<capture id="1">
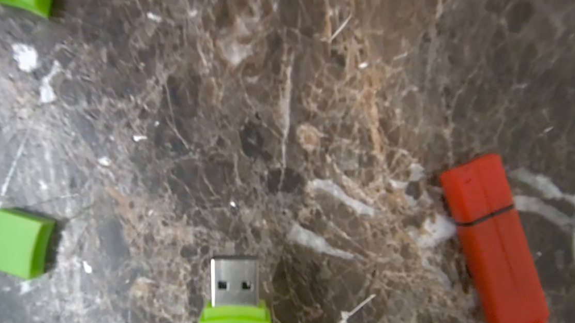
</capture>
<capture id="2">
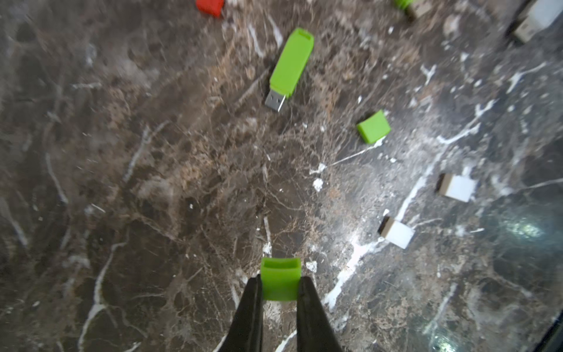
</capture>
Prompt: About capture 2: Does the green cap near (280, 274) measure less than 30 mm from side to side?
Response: yes

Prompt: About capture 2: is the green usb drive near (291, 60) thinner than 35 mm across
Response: yes

